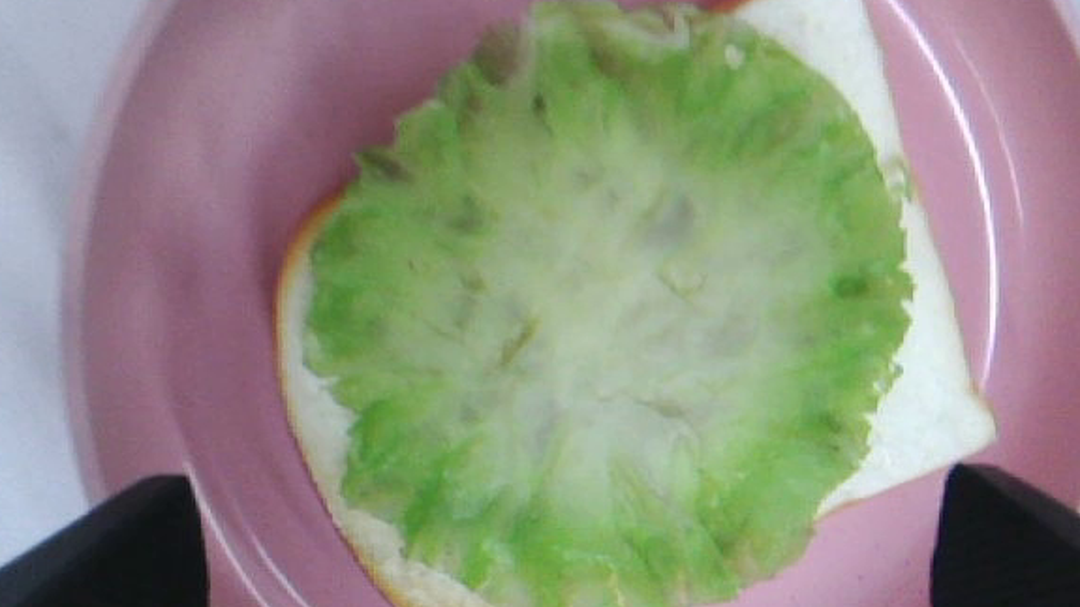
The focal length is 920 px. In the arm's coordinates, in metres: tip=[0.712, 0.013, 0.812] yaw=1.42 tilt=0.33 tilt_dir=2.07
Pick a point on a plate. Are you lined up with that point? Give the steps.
Plate: at (320, 8)
Spot straight below the gripper: (491, 421)
Error right in the picture ~ -0.027 m
Error up in the picture ~ 0.073 m
Picture right, in the arm's axes = (cos(yaw), sin(yaw)) = (cos(1.42), sin(1.42)) = (0.150, 0.989)
Picture up, in the arm's axes = (-sin(yaw), cos(yaw)) = (-0.989, 0.150)
Move = error right * picture right + error up * picture up = -0.027 * (0.150, 0.989) + 0.073 * (-0.989, 0.150) = (-0.076, -0.016) m
New position = tip + move = (0.712, 0.013) + (-0.076, -0.016) = (0.636, -0.003) m
Distance to move = sqrt((-0.076)**2 + (-0.016)**2) = 0.078 m
Lined up (within 0.02 m)? 0.078 >= 0.02, so no
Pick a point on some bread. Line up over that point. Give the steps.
Bread: at (930, 421)
Spot straight below the gripper: (491, 421)
Error right in the picture ~ 0.095 m
Error up in the picture ~ -0.007 m
Picture right, in the arm's axes = (cos(yaw), sin(yaw)) = (cos(1.42), sin(1.42)) = (0.150, 0.989)
Picture up, in the arm's axes = (-sin(yaw), cos(yaw)) = (-0.989, 0.150)
Move = error right * picture right + error up * picture up = 0.095 * (0.150, 0.989) + (-0.007) * (-0.989, 0.150) = (0.021, 0.093) m
New position = tip + move = (0.712, 0.013) + (0.021, 0.093) = (0.733, 0.106) m
Distance to move = sqrt(0.021**2 + 0.093**2) = 0.095 m
Lined up before moving (within 0.02 m)? 0.095 >= 0.02, so no
